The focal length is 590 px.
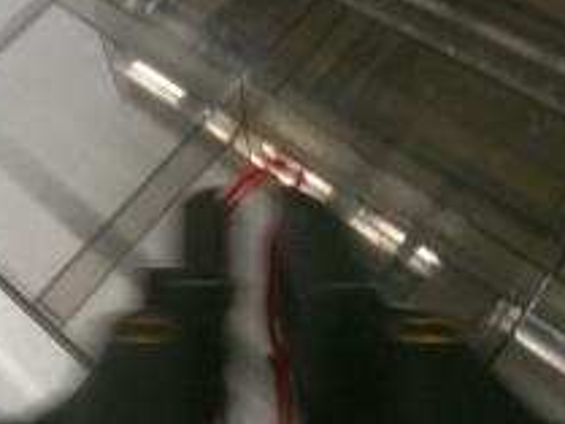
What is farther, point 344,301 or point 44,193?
point 44,193

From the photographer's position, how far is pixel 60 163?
219 millimetres

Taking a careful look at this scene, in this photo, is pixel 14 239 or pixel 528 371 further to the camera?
pixel 14 239

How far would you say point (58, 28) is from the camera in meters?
0.250

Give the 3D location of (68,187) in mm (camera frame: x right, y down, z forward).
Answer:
(-81, -9, 214)

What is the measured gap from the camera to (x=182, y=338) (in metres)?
0.071

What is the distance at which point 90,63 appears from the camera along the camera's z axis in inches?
9.50

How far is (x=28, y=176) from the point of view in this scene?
0.708 ft

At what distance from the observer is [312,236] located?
0.095 m

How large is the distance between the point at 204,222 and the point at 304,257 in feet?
0.059

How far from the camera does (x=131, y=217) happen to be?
21.0cm

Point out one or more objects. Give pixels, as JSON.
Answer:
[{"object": "red string", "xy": [279, 368]}]

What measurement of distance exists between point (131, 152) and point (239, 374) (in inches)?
3.68

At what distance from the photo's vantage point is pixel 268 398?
18.3cm

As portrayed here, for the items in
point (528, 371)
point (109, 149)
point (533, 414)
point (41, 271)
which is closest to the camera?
point (533, 414)

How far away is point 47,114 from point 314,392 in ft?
0.621

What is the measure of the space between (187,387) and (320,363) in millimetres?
23

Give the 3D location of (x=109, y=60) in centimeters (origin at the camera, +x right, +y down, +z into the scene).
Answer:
(-7.4, -6.5, 24.2)
